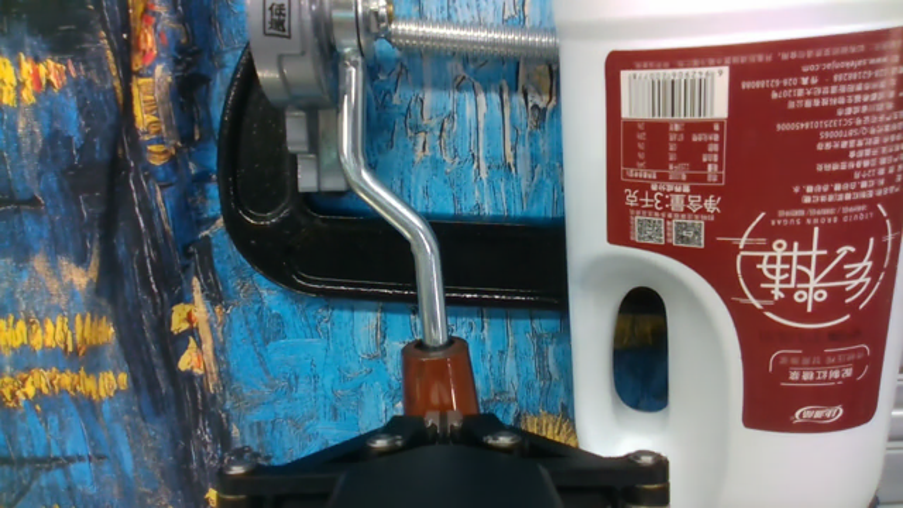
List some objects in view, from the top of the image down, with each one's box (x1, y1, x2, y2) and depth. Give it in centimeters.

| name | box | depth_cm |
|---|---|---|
| white plastic jug | [554, 0, 903, 508] | 19.8 |
| black metal clamp | [219, 49, 567, 309] | 30.9 |

